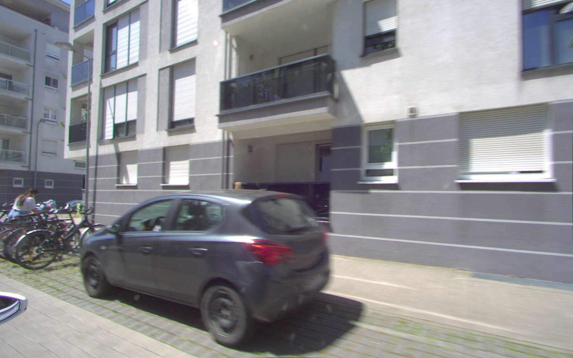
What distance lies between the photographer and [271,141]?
387 inches

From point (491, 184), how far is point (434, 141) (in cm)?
129

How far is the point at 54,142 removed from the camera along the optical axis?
26.9 m

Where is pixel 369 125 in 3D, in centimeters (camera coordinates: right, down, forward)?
(196, -134, 690)

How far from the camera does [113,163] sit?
1232 centimetres

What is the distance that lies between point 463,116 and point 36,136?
106 ft

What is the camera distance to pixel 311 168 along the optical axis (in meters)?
9.21

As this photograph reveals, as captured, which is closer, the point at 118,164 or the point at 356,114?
the point at 356,114

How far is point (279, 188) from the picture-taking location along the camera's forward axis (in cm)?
795

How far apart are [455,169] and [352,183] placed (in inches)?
83.0

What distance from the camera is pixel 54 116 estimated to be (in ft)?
88.9

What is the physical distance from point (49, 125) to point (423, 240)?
32287 millimetres

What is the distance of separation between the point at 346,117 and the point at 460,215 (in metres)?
3.18

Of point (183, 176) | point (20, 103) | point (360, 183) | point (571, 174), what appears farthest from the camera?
point (20, 103)

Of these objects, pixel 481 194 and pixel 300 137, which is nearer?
pixel 481 194

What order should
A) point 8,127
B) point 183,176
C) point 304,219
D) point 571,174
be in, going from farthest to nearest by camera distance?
point 8,127, point 183,176, point 571,174, point 304,219

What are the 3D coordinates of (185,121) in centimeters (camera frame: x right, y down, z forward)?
(-358, -212, 1031)

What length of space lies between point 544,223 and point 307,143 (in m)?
5.99

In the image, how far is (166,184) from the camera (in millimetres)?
10380

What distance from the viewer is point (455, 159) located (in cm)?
579

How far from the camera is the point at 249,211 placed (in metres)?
2.99

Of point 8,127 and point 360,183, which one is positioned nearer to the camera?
point 360,183

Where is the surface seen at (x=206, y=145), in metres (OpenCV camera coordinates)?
(-2.59, -1.21, 9.47)
